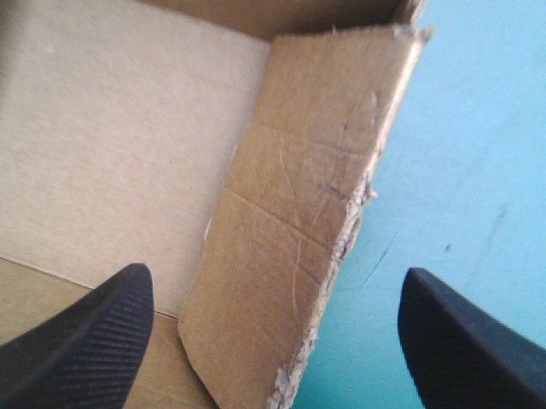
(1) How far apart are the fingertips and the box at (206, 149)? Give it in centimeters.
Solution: 14.5
